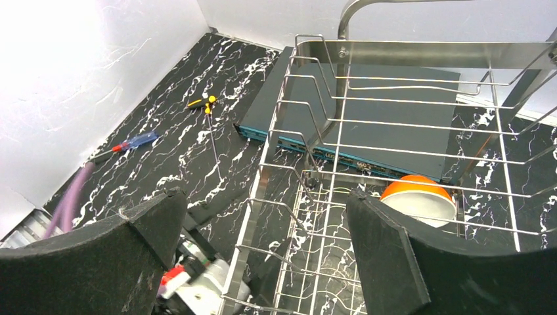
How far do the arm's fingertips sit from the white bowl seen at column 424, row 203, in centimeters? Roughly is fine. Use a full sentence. Measured at the fingertips, my distance to the white bowl is 43 centimetres.
